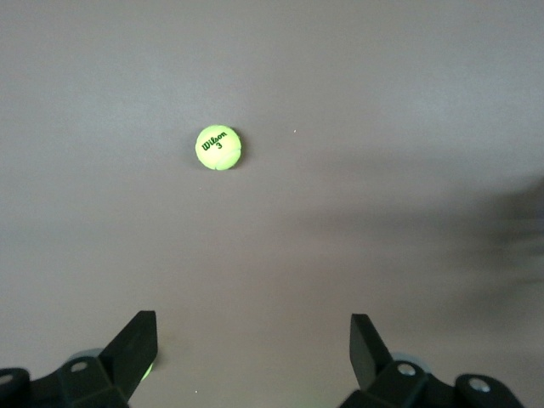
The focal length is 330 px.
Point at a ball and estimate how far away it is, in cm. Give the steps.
Position in the image: (218, 148)
Opposite edges: (195, 147), (240, 147)
Apparent size = 240 − 195 = 45 px
Physical size ≈ 6.6 cm
Depth = focal length × physical size / apparent size = 330 × 6.6 / 45 = 48.4 cm
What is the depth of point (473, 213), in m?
0.564
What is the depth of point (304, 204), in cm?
55.9
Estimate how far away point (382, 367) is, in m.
0.113
